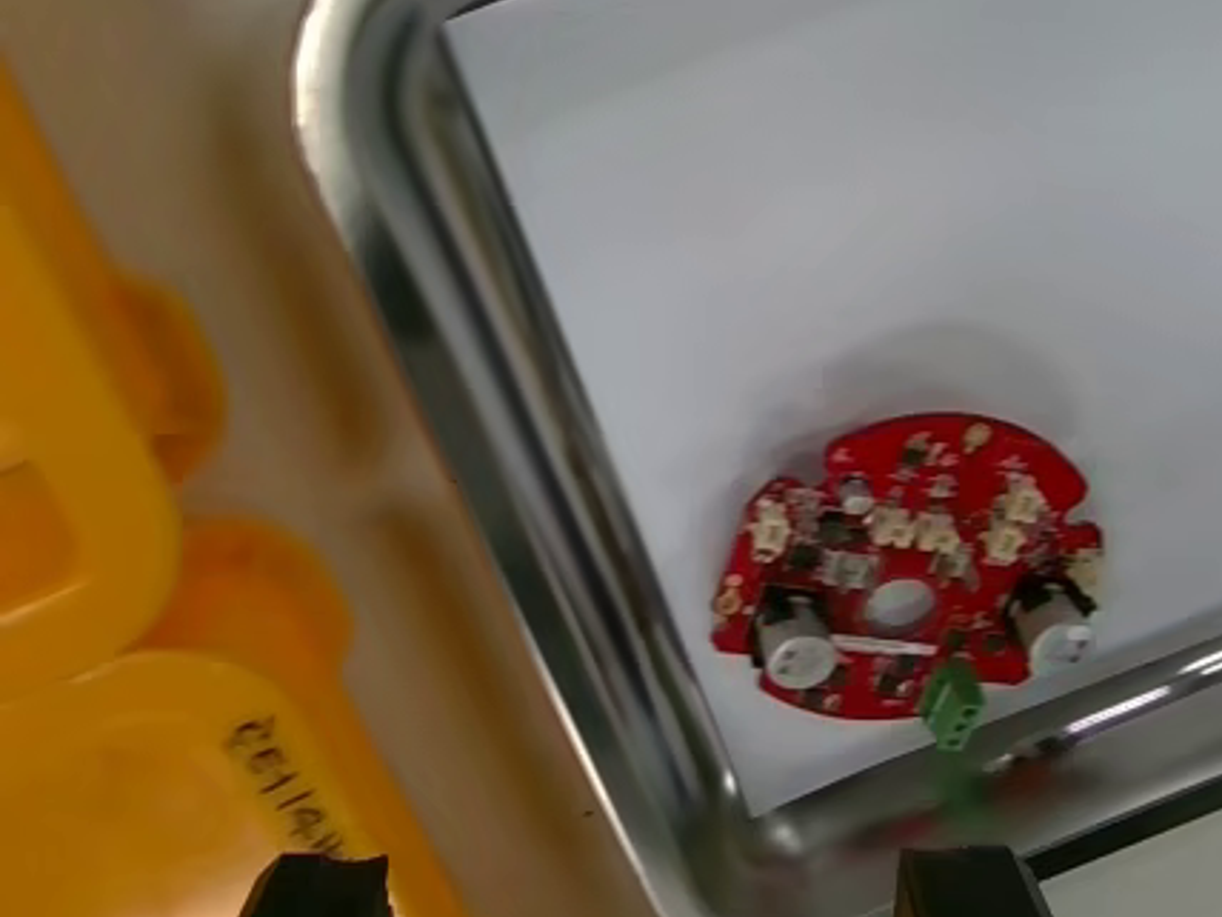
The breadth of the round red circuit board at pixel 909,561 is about 10 centimeters.
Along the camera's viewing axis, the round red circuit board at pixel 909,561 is 26 centimeters out.
